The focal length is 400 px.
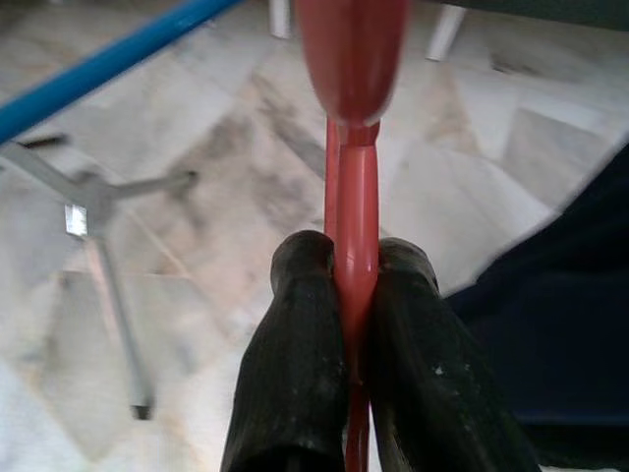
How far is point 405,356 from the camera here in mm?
60

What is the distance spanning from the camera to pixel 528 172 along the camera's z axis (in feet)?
2.899

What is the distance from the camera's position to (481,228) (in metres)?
0.829

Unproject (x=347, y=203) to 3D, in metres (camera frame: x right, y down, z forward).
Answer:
(0.006, -0.006, 0.076)

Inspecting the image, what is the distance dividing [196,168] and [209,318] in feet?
1.062

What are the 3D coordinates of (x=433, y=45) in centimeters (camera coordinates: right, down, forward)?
(28.2, -46.3, 97.0)

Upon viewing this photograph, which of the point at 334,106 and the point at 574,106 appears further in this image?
the point at 574,106

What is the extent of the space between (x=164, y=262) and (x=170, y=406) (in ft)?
0.860

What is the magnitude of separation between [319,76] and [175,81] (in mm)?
980

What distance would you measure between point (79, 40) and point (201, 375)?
2.757 ft

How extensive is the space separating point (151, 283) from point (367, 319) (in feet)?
2.469

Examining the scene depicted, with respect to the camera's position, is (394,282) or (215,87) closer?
(394,282)

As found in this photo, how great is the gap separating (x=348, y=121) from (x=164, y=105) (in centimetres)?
94.1

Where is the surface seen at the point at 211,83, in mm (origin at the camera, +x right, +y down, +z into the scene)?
(-252, -356, 931)

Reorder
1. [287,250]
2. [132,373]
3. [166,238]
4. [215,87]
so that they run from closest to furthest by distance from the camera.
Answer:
[287,250], [132,373], [166,238], [215,87]

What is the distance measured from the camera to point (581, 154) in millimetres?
908

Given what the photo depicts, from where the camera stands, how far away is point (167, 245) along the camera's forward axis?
781 millimetres

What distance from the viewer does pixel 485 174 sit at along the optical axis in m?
0.876

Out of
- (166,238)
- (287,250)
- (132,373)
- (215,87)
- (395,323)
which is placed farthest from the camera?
(215,87)

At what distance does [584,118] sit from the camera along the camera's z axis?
948 millimetres

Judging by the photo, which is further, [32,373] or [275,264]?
[32,373]

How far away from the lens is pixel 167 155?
0.854m

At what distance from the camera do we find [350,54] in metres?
0.063
